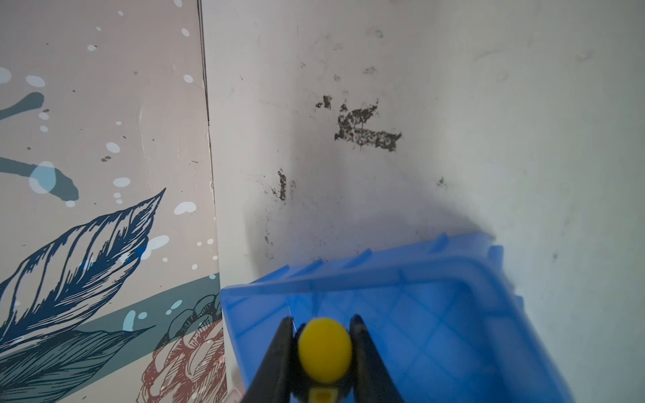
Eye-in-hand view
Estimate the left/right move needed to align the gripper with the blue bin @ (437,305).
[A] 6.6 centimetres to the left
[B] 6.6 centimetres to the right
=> [B]
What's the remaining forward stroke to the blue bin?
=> 2.5 centimetres.
